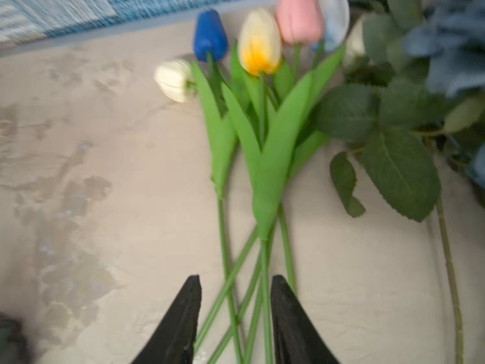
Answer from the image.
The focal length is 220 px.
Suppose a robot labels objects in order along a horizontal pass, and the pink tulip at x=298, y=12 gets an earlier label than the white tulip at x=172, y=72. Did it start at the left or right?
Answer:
Right.
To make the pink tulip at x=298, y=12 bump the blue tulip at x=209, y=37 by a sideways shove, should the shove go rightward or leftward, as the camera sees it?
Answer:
Leftward.
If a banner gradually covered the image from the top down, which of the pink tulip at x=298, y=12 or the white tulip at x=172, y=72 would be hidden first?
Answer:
The pink tulip.
